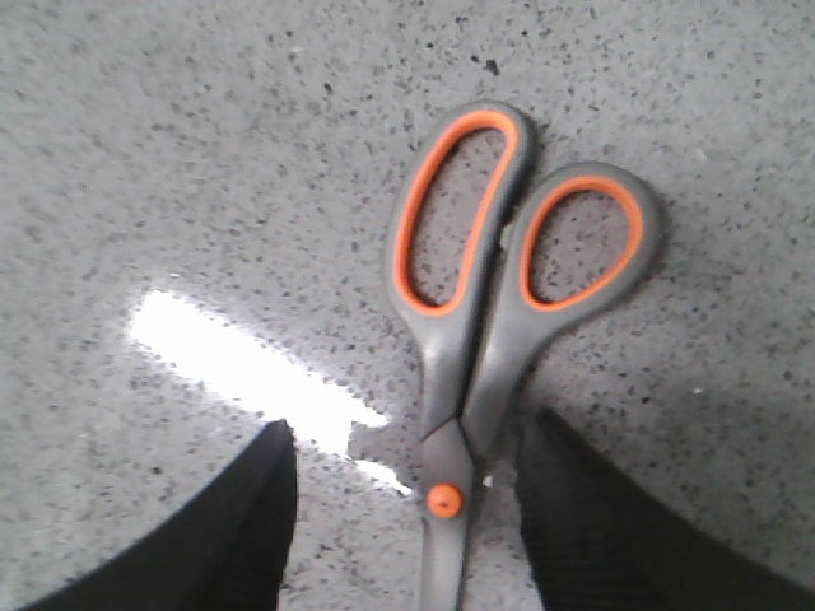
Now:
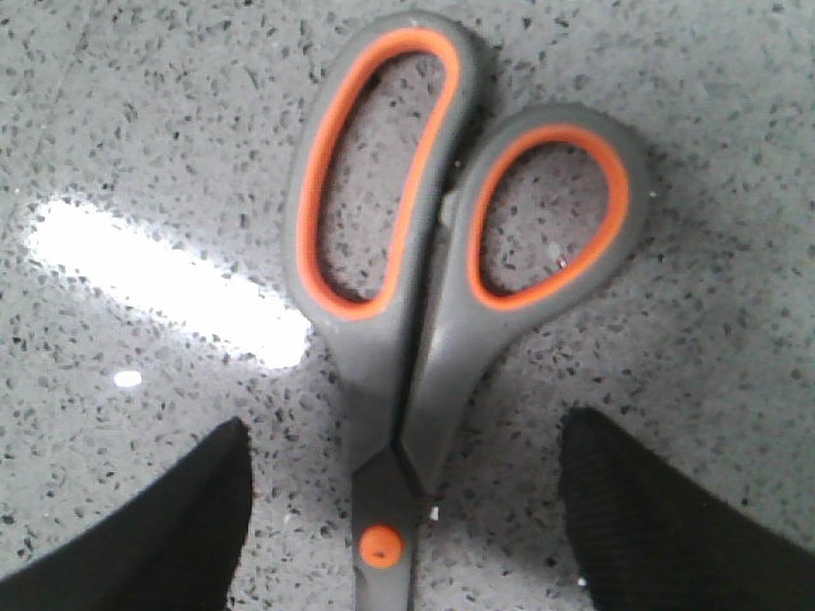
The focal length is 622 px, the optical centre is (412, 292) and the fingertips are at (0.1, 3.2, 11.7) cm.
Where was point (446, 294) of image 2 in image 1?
[502, 300]
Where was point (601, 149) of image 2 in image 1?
[622, 195]
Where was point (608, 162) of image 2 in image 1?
[628, 205]
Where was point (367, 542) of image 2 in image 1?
[433, 495]
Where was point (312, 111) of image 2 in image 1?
[410, 169]
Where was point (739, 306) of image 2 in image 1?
[737, 318]
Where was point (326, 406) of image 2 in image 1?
[407, 389]
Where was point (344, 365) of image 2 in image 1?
[422, 352]
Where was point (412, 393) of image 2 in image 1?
[474, 377]
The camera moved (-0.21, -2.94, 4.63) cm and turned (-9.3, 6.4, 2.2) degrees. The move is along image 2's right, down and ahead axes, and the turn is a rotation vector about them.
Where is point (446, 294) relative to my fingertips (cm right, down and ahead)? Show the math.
Match in image 1: (502, 300)
Lens distortion: small
Corrected for the turn = (502, 300) rotated by (9.3, -6.4, -2.2) degrees = (431, 197)
Shift in y = 197 - 294 = -97 px
Pixels from centre = 197 - 292 = -95 px
Depth = (focal length × move down - pixels from centre × move ahead) / shift = (622 × (-2.94) - (-95) × 4.63) / (-97) = (-1828.68 - (-439.85)) / (-97) = -1388.83 / (-97) = 14.3 cm
Right of the camera = (x - centre x) × depth / focal length = (446 - 412) × 14.3 / 622 = 0.8 cm
Down from the camera = (y - centre y) × depth / focal length = (294 - 292) × 14.3 / 622 = 0.0 cm
Offset = (right, down, depth) - fingertips = (0.8, 0.0, 14.3) - (0.1, 3.2, 11.7) = (0.7, -3.2, 2.6) cm
Is that point where the fingertips would close? no
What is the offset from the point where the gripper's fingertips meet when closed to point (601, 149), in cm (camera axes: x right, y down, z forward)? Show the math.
Match in image 1: (622, 195)
Lens distortion: small
Corrected for the turn = (622, 195) rotated by (9.3, -6.4, -2.2) degrees = (548, 86)
Shift in y = 86 - 149 = -63 px
Pixels from centre = 86 - 292 = -206 px
Depth = (focal length × move down - pixels from centre × move ahead) / shift = (622 × (-2.94) - (-206) × 4.63) / (-63) = (-1828.68 - (-953.78)) / (-63) = -874.9 / (-63) = 13.9 cm
Right of the camera = (x - centre x) × depth / focal length = (601 - 412) × 13.9 / 622 = 4.2 cm
Down from the camera = (y - centre y) × depth / focal length = (149 - 292) × 13.9 / 622 = -3.2 cm
Offset = (right, down, depth) - fingertips = (4.2, -3.2, 13.9) - (0.1, 3.2, 11.7) = (4.1, -6.4, 2.2) cm
Is that point where the fingertips would close? no
